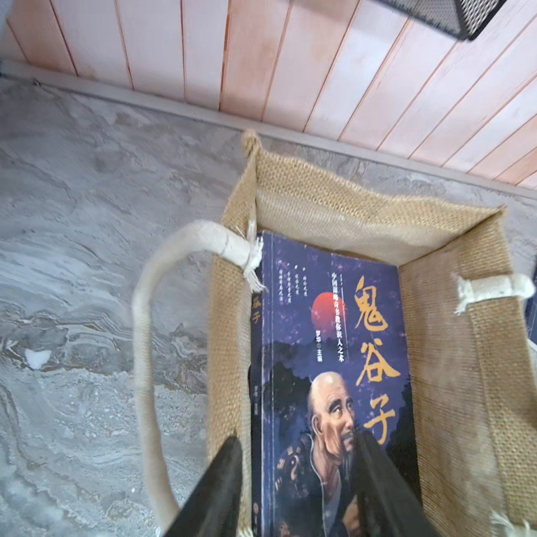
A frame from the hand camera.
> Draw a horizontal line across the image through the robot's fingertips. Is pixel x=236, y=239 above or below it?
Pixel x=236, y=239 appears above the robot's fingertips in the image.
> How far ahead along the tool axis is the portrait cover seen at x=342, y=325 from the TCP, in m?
0.137 meters ahead.
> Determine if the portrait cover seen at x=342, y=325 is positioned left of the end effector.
Nope
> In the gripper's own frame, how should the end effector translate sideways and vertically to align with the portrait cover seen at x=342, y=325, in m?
The gripper should go 0.034 meters right and 0.055 meters down.
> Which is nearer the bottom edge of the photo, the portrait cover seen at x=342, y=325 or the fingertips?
The fingertips are closer to the bottom edge than the portrait cover seen at x=342, y=325.
